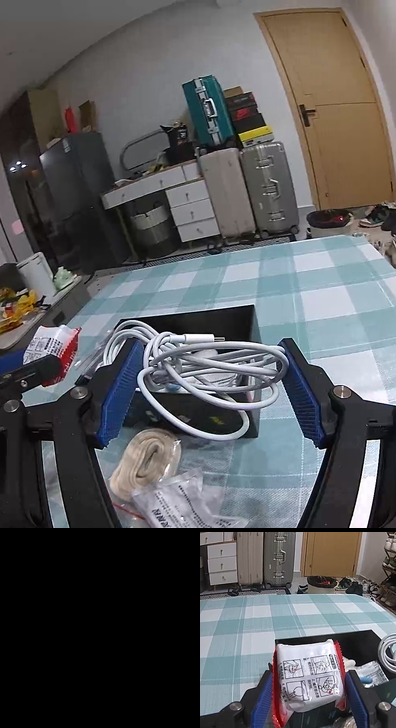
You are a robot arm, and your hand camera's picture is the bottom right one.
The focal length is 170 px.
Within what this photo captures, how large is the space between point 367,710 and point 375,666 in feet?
0.665

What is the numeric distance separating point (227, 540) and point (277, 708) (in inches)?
76.04

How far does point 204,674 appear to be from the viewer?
268 mm

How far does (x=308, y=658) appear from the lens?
0.394 feet

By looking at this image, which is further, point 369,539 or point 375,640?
point 369,539

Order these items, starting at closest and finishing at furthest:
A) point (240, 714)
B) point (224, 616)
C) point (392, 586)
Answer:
point (240, 714) → point (224, 616) → point (392, 586)

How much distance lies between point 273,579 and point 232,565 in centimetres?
50.8

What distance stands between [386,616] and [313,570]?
2.106m

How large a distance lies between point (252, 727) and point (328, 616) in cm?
43.7

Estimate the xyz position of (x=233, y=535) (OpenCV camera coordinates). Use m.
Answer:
(-0.731, -1.031, 1.539)

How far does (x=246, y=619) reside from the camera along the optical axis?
1.445 ft

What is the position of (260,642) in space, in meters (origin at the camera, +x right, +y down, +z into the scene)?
(-0.084, 0.027, 0.362)

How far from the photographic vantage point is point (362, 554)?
2.388m

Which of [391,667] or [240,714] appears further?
[391,667]

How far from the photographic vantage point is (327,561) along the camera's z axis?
239.8cm

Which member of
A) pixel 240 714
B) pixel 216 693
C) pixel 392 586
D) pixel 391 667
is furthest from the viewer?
pixel 392 586

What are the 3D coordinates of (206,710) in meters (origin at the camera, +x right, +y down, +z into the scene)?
(-0.143, 0.122, 0.207)

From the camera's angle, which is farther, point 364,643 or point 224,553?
point 224,553

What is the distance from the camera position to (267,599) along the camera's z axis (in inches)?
22.10

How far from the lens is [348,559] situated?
7.990 ft

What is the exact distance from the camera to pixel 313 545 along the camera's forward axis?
7.232 feet

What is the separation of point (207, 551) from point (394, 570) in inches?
80.51

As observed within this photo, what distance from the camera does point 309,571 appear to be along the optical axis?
2.432 metres
